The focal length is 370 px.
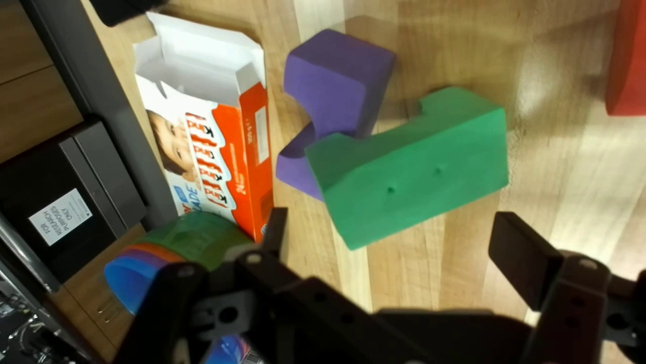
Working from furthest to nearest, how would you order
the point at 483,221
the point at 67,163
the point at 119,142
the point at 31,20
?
1. the point at 119,142
2. the point at 67,163
3. the point at 31,20
4. the point at 483,221

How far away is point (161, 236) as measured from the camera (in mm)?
252

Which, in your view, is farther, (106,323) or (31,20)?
(106,323)

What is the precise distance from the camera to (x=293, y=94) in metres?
0.163

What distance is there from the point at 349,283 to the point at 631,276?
0.180 m

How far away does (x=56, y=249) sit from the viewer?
7.020 feet

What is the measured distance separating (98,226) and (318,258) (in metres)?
2.522

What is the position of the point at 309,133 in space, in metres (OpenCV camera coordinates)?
(-0.007, -0.026, 0.196)

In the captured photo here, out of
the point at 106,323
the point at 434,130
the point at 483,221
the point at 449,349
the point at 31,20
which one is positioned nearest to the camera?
the point at 449,349

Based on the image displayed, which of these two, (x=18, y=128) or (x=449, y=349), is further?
(x=18, y=128)

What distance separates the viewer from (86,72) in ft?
6.823

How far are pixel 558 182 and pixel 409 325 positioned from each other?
12.7 cm

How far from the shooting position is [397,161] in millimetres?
134

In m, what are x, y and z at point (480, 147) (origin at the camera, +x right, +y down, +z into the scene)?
(0.059, -0.013, 0.139)

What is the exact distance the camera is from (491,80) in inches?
6.33

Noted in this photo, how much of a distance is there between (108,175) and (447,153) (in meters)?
2.647

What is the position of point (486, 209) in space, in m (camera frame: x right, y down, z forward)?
(0.088, 0.015, 0.199)

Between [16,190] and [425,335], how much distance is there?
7.881 ft

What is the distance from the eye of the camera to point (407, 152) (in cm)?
13.3

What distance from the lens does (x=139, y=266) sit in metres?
0.231

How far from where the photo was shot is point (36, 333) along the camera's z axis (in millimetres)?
2620

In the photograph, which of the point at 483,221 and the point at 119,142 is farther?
the point at 119,142

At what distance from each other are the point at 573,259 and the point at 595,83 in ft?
0.237
